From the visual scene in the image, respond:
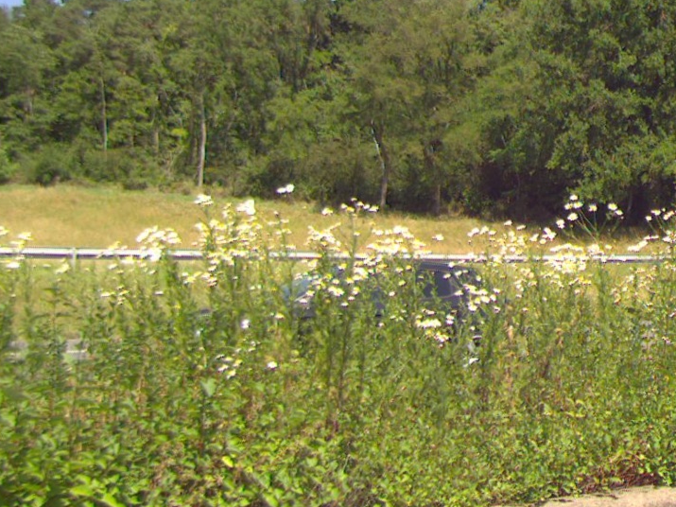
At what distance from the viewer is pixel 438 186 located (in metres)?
75.3

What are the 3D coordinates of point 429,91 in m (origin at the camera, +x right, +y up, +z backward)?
(6.79, 11.48, -68.44)

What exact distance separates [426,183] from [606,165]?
72.8 ft

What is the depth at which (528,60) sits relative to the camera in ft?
206

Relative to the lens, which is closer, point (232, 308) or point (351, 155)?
point (232, 308)

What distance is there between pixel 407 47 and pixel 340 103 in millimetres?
6350

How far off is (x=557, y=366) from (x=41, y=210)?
244ft

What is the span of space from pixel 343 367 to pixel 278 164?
7870 cm

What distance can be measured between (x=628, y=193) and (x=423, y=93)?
16996mm

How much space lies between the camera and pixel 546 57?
2129 inches

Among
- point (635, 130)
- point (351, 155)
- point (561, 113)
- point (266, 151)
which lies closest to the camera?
point (635, 130)

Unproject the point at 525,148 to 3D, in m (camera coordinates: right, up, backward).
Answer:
(13.20, 7.17, -64.80)

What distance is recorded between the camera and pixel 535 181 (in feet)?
220

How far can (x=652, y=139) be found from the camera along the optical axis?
49.6m

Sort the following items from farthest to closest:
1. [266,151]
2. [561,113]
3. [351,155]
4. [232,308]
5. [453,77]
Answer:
[266,151] → [351,155] → [453,77] → [561,113] → [232,308]

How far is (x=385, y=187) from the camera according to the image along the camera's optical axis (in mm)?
73336

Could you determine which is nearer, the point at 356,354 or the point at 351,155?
the point at 356,354

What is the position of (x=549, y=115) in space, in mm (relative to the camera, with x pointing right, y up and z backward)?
(13219, 8298, -57114)

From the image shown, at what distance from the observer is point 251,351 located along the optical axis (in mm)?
3123

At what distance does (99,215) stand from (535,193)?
100ft

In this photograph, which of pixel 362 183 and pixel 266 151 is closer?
pixel 362 183

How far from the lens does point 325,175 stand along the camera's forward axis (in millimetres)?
77592

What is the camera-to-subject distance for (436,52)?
70.0 metres
